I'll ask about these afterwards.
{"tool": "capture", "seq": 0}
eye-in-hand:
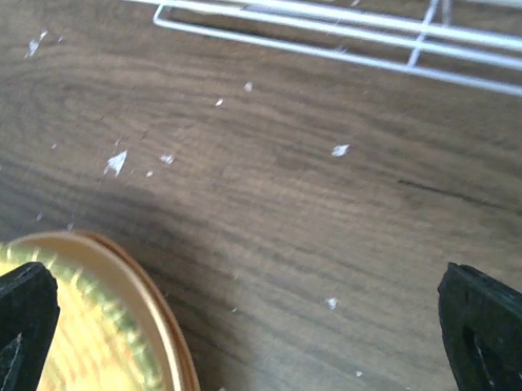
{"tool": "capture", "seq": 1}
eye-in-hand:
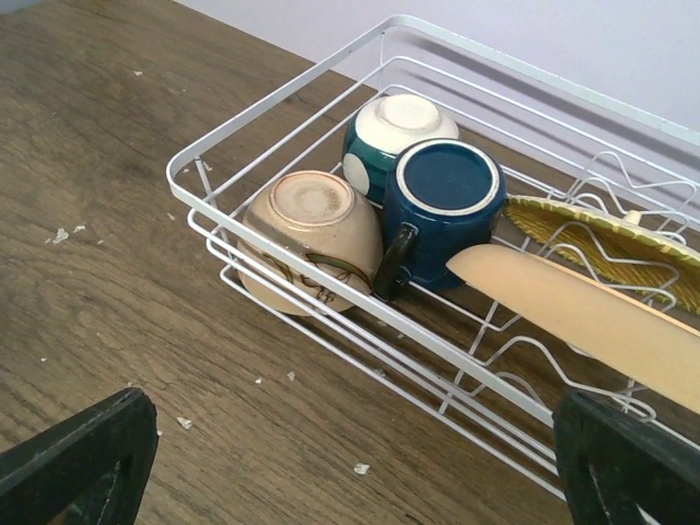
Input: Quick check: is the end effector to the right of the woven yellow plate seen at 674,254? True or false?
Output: False.
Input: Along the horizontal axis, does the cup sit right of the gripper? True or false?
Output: True.
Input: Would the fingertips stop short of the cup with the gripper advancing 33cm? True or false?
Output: False.
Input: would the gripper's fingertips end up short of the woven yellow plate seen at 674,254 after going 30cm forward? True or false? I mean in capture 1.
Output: False.
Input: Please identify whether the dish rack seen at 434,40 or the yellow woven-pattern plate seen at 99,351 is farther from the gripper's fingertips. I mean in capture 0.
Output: The dish rack.
